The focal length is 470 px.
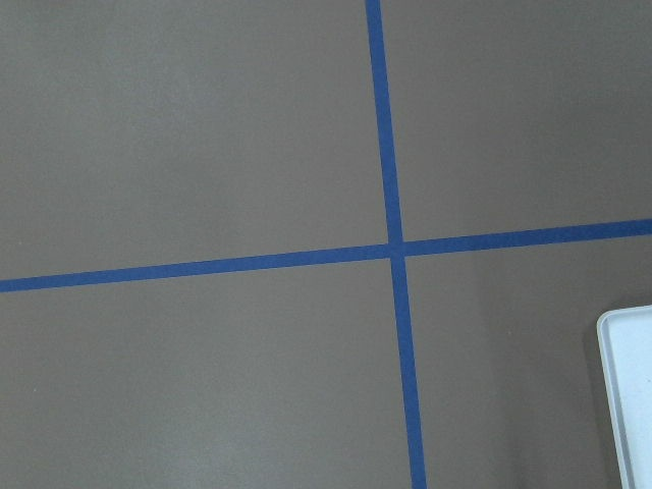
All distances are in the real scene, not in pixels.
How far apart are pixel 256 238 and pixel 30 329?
213mm

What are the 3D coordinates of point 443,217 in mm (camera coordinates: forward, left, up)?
(320, -79, 20)

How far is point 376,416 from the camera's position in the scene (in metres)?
0.332

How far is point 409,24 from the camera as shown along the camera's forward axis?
323 millimetres

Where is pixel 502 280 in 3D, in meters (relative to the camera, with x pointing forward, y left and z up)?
(0.312, -0.116, -0.022)

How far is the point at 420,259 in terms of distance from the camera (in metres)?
0.324

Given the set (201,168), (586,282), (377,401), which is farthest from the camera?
(201,168)

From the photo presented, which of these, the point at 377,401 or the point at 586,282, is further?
the point at 377,401

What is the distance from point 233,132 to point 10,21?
0.225 m

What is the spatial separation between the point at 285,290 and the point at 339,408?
9.2cm

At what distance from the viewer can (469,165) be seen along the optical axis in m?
0.316

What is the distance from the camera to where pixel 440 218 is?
320 mm

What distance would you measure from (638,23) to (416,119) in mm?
146

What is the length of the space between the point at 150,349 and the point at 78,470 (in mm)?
121

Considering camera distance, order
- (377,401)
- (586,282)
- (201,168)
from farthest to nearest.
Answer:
(201,168) → (377,401) → (586,282)

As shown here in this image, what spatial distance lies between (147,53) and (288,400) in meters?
0.285

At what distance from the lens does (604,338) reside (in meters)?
0.297

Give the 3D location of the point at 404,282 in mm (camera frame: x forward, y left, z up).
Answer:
(326, -54, -24)

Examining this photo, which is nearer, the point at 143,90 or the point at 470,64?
the point at 470,64

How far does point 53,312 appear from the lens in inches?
15.24

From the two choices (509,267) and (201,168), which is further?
(201,168)

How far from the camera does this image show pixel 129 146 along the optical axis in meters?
0.370

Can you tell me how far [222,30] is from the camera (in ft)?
1.155
